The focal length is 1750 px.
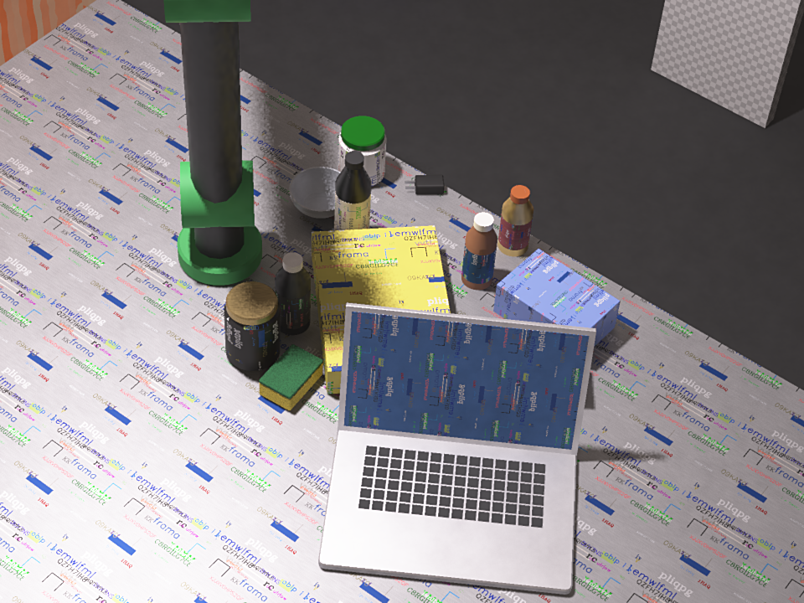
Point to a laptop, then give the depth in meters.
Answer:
(457,449), 2.563 meters

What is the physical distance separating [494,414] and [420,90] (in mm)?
1692

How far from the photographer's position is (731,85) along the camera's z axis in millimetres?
4045

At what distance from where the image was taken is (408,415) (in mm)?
2552

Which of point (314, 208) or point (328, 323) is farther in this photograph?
point (314, 208)

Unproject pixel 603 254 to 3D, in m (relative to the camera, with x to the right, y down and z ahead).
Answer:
(0.435, -0.102, 3.775)

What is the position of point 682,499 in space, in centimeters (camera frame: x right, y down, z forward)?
(40.8, 28.8, 253.8)

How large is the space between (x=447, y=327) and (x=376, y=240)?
0.35m

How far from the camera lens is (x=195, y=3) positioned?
88.93 inches

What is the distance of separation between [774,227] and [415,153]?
2.671 feet

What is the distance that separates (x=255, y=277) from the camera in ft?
9.13

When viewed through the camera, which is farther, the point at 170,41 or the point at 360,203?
the point at 170,41

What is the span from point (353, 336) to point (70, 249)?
0.58 metres

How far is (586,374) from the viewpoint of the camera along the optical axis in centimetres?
249.3

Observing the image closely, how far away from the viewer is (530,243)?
286.1 centimetres

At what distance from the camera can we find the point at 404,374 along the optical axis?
251.5cm

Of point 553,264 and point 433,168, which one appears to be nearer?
point 553,264

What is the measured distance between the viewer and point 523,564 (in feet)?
8.00

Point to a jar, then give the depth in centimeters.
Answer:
(252, 326), 257.6 centimeters
